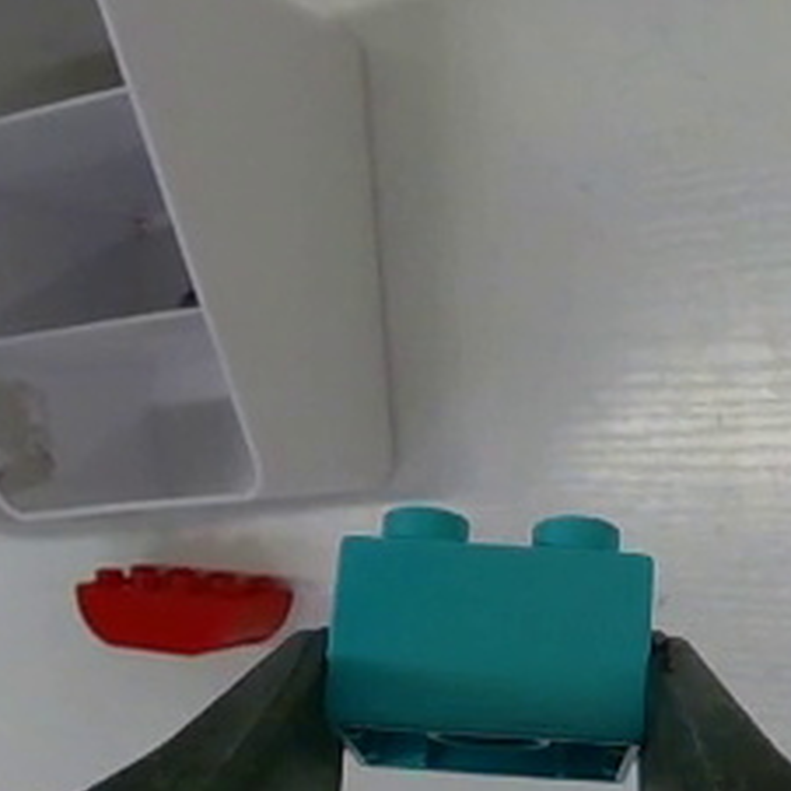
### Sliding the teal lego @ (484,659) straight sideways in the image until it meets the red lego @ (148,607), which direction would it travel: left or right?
left

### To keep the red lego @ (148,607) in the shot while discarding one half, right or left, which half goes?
right

